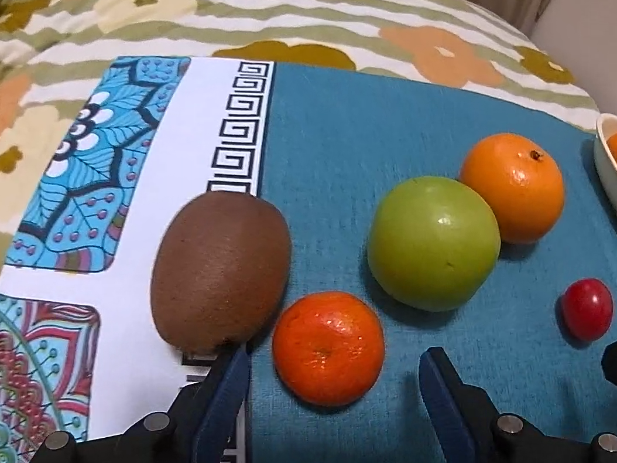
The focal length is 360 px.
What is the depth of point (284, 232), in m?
0.131
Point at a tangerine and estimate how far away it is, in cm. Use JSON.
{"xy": [329, 347], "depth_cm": 10.9}
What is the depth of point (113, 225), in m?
0.145
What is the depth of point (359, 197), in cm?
18.0
